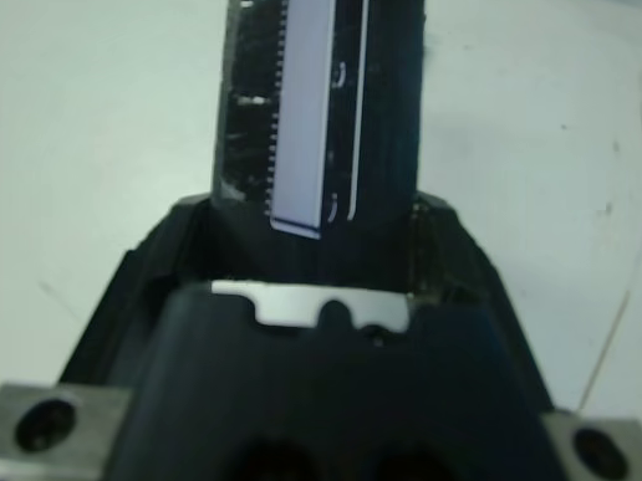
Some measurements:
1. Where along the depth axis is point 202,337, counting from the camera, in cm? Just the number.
5.2
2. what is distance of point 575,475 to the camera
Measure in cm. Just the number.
4.8
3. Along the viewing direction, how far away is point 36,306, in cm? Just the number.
18.9
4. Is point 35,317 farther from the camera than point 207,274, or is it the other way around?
point 35,317
